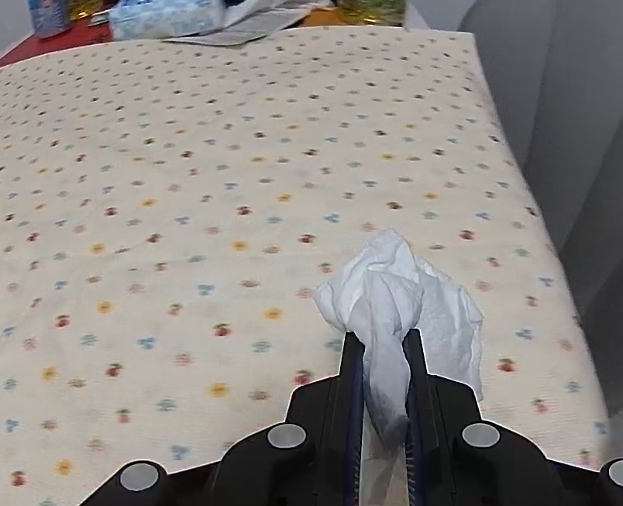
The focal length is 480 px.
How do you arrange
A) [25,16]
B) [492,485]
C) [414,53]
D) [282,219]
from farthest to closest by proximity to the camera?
1. [25,16]
2. [414,53]
3. [282,219]
4. [492,485]

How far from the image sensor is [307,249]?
259 millimetres

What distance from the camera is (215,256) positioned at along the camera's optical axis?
25.8 centimetres

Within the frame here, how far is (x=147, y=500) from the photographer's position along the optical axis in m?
0.066

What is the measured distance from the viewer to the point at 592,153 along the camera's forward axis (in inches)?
20.06

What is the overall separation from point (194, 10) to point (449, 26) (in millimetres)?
650

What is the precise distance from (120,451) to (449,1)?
101.0 centimetres

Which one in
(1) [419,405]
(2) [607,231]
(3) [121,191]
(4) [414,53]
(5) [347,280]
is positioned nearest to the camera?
(1) [419,405]

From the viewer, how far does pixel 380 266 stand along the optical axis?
0.137 meters

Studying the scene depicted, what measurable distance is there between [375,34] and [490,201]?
29.7 cm

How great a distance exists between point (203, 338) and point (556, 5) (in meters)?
0.577

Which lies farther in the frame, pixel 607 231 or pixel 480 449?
pixel 607 231

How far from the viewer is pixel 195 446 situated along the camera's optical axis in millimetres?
180

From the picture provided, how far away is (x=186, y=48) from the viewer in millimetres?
491

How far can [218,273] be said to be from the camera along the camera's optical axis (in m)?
0.249

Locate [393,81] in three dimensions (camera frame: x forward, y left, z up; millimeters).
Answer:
(409, -72, 156)

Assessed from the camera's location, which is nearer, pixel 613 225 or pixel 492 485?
pixel 492 485

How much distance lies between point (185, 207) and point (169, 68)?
0.791ft

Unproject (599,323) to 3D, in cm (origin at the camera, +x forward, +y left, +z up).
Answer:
(51.0, -35.3, -9.3)

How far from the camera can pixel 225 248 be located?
26.2cm

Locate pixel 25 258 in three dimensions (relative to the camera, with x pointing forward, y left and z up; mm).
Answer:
(261, 181, -6)

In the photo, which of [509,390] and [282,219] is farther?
[282,219]

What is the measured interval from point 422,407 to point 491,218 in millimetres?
207
